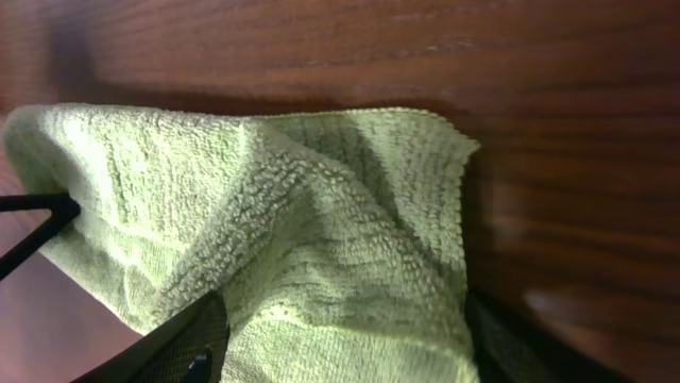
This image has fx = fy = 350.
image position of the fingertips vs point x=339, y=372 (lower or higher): higher
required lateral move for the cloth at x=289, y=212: left
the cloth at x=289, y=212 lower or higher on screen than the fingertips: higher
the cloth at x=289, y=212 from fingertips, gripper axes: left by 0.014 m; up by 0.023 m; forward by 0.017 m
